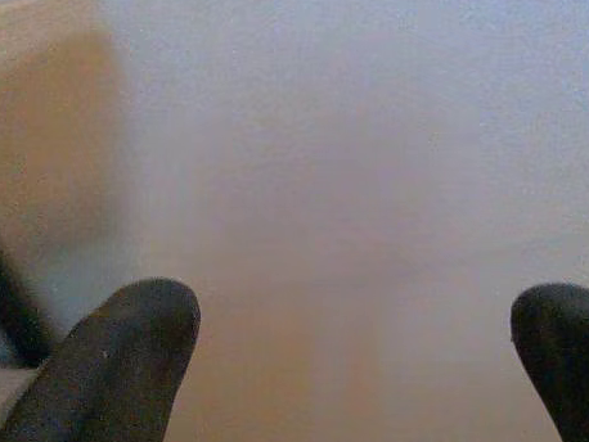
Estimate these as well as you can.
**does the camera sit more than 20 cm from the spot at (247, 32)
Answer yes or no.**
Yes

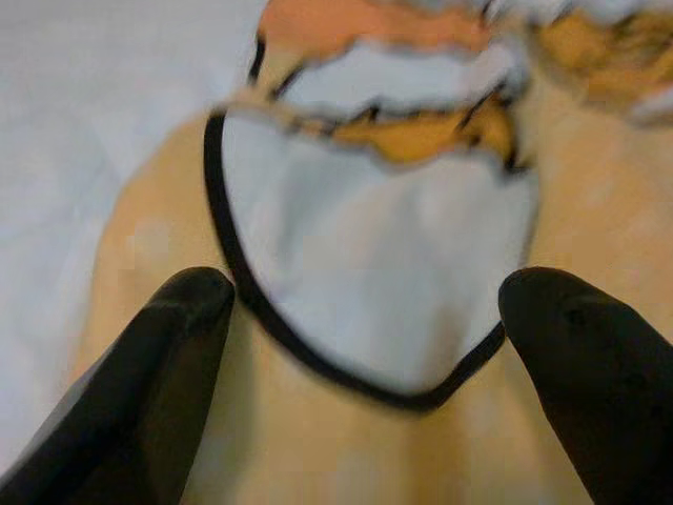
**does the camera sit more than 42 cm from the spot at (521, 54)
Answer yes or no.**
No

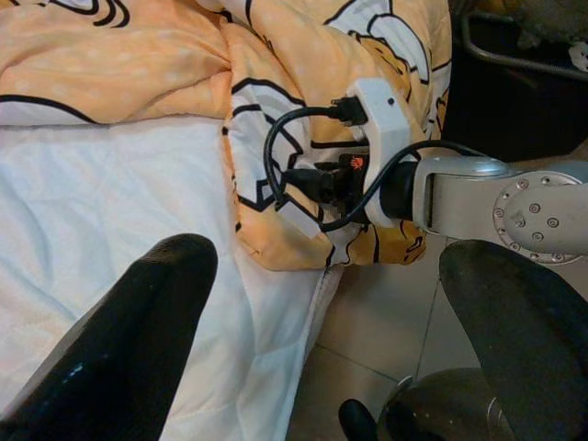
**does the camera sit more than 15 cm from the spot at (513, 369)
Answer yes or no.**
No

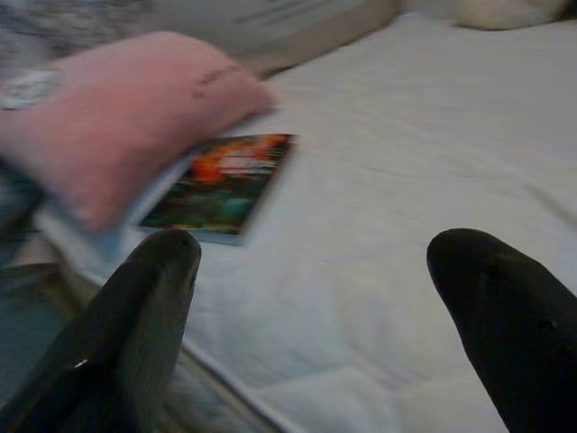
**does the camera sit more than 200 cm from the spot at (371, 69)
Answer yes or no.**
No

